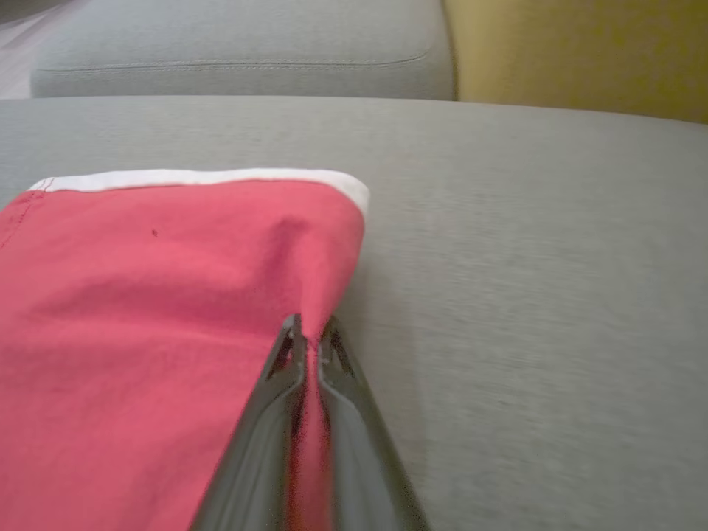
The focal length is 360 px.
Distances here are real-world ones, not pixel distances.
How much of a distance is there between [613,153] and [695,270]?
99 millimetres

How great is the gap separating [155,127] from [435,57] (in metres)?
0.297

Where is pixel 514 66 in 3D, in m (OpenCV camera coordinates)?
(0.148, -0.185, 0.370)

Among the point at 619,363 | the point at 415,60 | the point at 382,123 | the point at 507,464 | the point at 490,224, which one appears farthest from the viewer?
the point at 415,60

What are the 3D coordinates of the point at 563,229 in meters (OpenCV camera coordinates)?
(0.113, -0.019, 0.213)

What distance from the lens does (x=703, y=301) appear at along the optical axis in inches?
7.65

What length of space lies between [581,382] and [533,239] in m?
0.078

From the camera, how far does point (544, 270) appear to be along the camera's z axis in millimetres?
191

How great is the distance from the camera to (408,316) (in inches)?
6.45

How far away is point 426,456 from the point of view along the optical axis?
13.0 cm

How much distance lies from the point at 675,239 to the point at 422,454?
0.196m

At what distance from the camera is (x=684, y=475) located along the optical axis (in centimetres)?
13.9

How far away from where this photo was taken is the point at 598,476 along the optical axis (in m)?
0.134

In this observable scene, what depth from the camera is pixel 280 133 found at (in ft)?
0.795

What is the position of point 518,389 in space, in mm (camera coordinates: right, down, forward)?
(65, 50, 150)

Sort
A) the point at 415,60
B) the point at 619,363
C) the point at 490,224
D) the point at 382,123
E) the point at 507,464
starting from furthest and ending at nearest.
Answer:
the point at 415,60, the point at 382,123, the point at 490,224, the point at 619,363, the point at 507,464

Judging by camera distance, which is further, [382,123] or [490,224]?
[382,123]

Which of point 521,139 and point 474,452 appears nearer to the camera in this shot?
point 474,452

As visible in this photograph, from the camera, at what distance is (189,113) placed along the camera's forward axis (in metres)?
0.253

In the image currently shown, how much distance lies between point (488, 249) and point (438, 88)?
28.3 centimetres

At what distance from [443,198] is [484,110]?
4.49 inches

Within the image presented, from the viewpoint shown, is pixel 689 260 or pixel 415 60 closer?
pixel 689 260

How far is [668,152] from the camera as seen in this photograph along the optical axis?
0.264m
